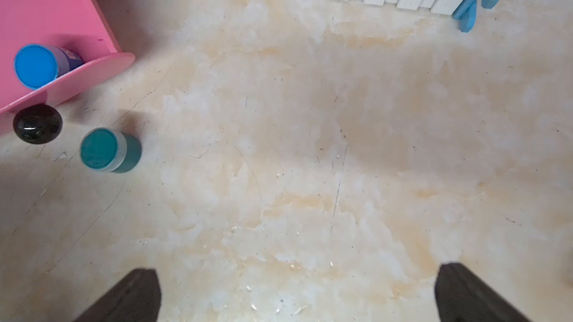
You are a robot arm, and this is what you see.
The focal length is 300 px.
the small blue-lidded plastic jar at pixel (x=111, y=151) offset from the gripper tips along pointing direction	14.3 cm
forward gap from fingertips along the gripper's pointing direction to the round black knob	14.8 cm
the round black knob left or right of hand	Left
